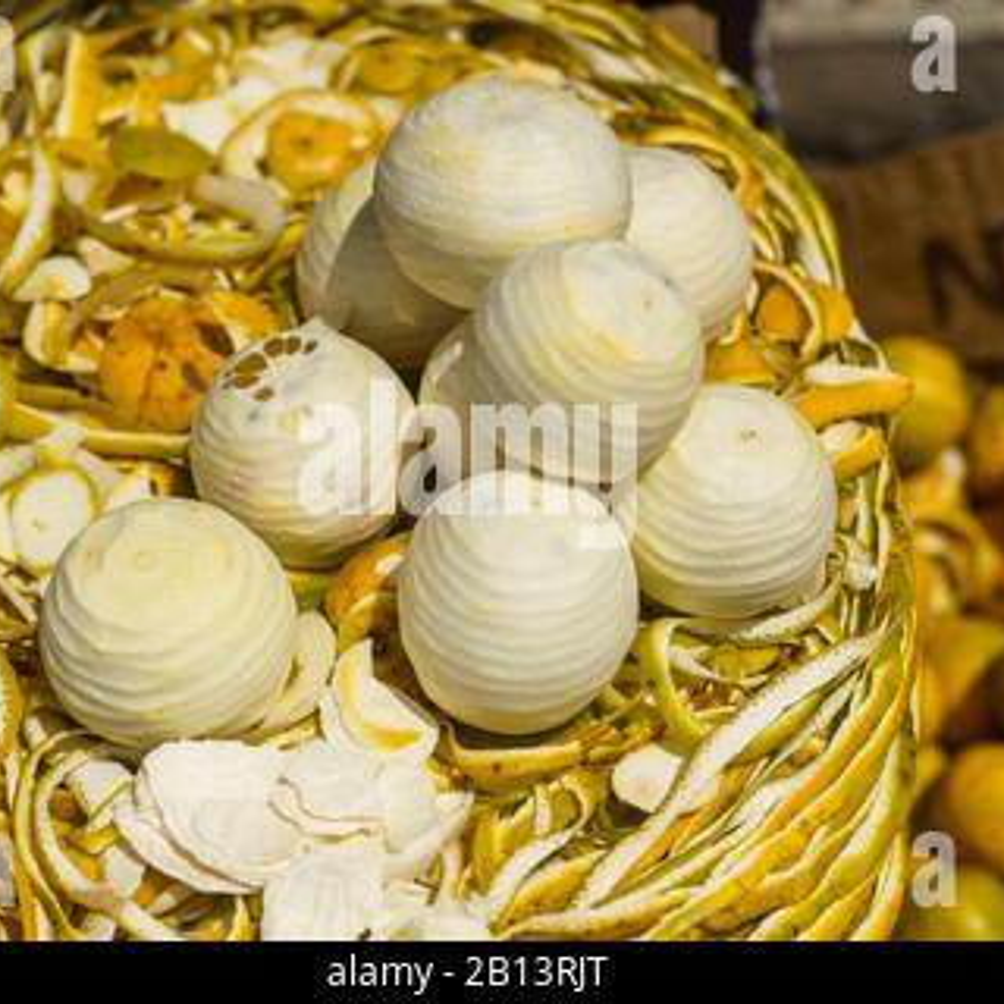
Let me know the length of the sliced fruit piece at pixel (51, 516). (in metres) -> 0.044 metres
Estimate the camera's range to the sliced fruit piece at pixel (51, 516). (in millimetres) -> 1003 millimetres
